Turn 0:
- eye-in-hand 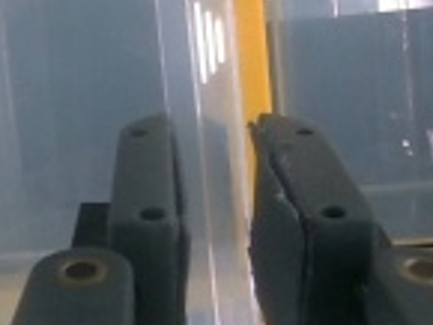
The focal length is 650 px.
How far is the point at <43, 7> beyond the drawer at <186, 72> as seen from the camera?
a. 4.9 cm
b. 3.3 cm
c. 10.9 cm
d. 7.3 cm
d

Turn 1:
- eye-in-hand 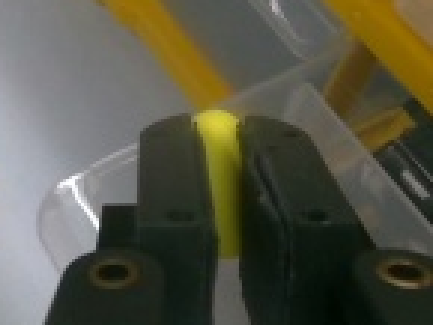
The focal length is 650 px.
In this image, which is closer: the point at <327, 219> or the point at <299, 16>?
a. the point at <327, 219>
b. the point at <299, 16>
a

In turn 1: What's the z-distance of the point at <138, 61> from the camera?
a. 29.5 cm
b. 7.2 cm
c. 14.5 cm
a

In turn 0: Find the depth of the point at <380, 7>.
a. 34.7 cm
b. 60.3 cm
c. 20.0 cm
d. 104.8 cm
c

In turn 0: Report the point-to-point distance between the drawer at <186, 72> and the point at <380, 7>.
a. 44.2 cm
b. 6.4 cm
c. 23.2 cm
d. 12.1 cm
d

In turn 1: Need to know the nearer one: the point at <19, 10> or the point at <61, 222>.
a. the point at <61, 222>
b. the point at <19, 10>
a

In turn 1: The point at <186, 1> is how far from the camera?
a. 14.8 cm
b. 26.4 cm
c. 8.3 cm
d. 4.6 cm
b

